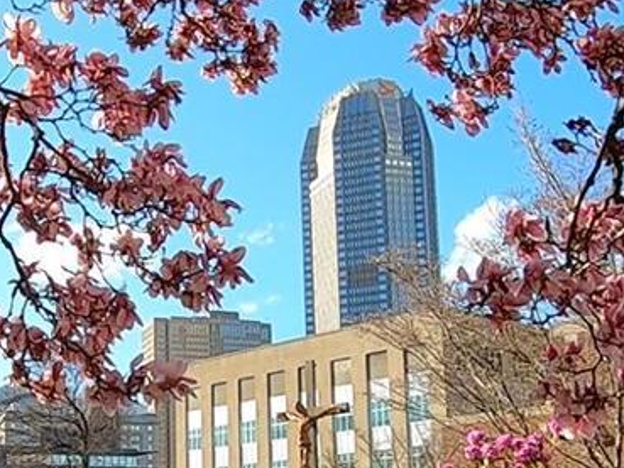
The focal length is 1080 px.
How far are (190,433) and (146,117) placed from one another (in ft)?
239

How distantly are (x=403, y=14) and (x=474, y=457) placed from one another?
1721 mm

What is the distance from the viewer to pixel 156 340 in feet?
19.9

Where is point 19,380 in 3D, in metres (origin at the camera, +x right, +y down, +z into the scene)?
(-0.99, 0.50, 3.55)

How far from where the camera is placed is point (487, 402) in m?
10.9

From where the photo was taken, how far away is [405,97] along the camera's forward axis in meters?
5.60

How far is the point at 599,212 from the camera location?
329 centimetres

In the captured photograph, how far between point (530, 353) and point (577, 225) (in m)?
6.86

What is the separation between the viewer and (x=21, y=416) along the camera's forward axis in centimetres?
3826

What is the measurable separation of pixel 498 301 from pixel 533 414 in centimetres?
742

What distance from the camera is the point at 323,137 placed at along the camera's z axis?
2305cm

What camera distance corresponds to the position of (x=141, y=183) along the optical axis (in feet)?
12.1

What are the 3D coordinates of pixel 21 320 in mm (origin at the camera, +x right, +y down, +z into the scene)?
(-959, 284, 3473)

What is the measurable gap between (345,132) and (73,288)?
72.0 m

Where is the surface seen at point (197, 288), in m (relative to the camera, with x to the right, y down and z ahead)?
(-0.38, 0.18, 3.52)

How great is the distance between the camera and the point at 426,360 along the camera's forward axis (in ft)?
39.7

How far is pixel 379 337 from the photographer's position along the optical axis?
14131 millimetres
